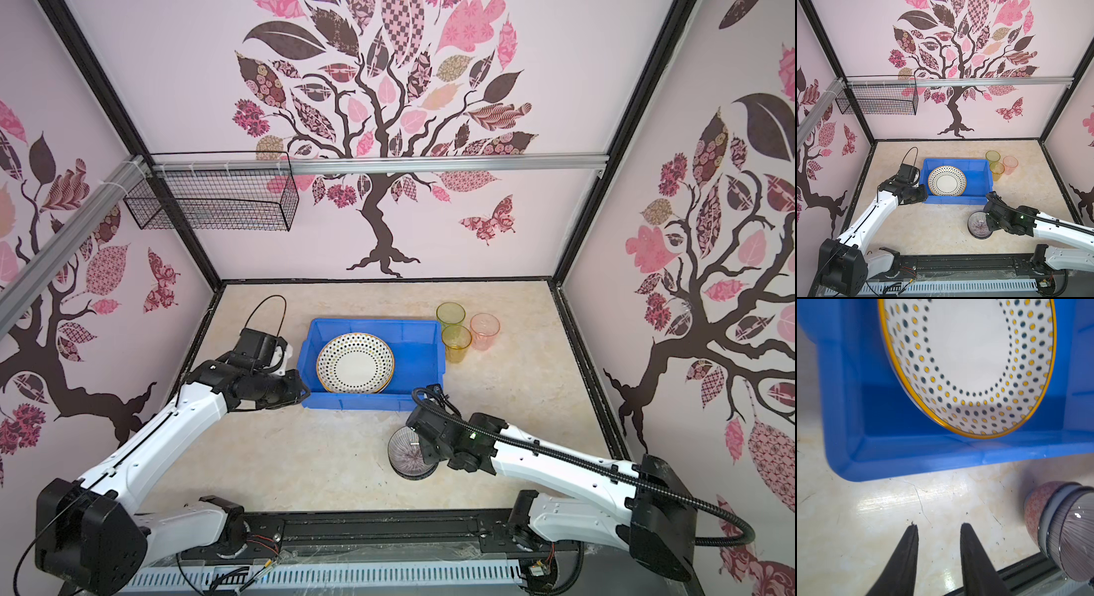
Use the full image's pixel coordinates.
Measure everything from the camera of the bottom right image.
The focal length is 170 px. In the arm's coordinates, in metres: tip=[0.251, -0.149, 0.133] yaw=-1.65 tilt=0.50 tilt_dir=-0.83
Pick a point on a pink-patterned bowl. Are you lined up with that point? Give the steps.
Pink-patterned bowl: at (1035, 507)
Where the gripper would land: (900, 473)
Offset right in the image ≈ 0.196 m
Offset up in the image ≈ -0.062 m
Image right, in the arm's axes = (cos(yaw), sin(yaw)) = (cos(-1.65), sin(-1.65)) = (-0.079, -0.997)
Image up, in the arm's axes = (-sin(yaw), cos(yaw)) = (0.997, -0.079)
Move = offset right · image right + offset up · image up = 0.196 · (-0.079, -0.997) + (-0.062) · (0.997, -0.079) = (-0.077, -0.191) m
Target = tip + move = (0.251, -0.149) + (-0.077, -0.191) = (0.174, -0.340) m
Distance to move = √((-0.077)² + (-0.191)²) = 0.206 m
Lined up (within 0.02 m)? 0.206 ≥ 0.02, so no
